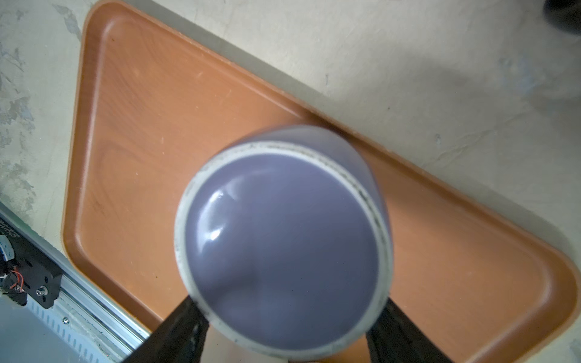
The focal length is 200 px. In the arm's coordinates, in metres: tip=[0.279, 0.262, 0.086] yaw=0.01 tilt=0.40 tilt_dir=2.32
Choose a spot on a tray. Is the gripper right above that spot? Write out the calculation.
Tray: pixel (487, 288)
Where the gripper would land: (285, 295)
Offset right in the image: about 0.117 m
Offset up in the image: about -0.023 m, ignoring height (the point only appears above the landing spot because of the viewpoint)
Image right, in the arm's axes = (cos(yaw), sin(yaw)) = (cos(0.01), sin(0.01)) = (1.000, 0.010)
Image up, in the arm's axes = (-sin(yaw), cos(yaw)) = (-0.010, 1.000)
Move = offset right * image right + offset up * image up = 0.117 * (1.000, 0.010) + (-0.023) * (-0.010, 1.000) = (0.117, -0.022) m
New position = tip + move = (0.279, 0.262) + (0.117, -0.022) = (0.396, 0.240) m
Length of the move = sqrt(0.117^2 + (-0.022)^2) = 0.119 m
Lined up (within 0.02 m)? 0.119 >= 0.02, so no
